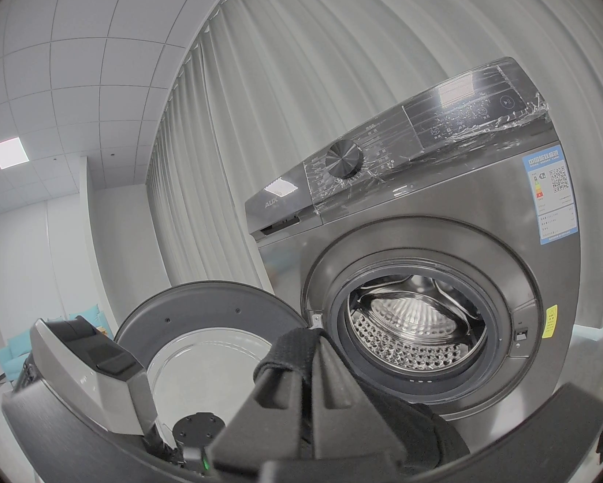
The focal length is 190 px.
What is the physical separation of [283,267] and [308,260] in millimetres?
81

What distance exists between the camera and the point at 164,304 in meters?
0.290

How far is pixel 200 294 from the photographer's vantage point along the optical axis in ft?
1.054

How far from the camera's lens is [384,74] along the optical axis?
52.4 cm

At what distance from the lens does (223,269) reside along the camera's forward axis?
152.6 cm

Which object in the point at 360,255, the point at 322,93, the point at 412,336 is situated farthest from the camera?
the point at 322,93

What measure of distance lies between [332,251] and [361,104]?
69.8 centimetres

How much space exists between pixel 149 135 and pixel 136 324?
136.33 inches

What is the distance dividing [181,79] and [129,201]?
9.703ft

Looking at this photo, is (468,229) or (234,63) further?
(234,63)

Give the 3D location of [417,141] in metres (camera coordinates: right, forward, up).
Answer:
(0.152, 0.206, 0.130)

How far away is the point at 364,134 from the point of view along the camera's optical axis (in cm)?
25.6

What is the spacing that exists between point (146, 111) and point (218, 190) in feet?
7.016

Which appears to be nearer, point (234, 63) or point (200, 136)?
point (234, 63)

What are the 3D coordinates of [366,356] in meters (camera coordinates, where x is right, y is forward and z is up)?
(0.163, 0.425, -0.290)

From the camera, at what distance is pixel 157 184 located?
2635 millimetres

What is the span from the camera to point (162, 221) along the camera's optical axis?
2714mm

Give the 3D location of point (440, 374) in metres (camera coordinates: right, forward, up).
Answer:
(0.309, 0.312, -0.299)

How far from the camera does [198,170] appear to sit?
1.462 meters

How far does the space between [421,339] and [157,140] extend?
382.6 cm

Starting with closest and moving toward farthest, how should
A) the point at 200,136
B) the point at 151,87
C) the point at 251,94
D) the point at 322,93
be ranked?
the point at 322,93
the point at 251,94
the point at 200,136
the point at 151,87

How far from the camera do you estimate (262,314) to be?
36.2 cm

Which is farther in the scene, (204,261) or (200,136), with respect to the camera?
(204,261)
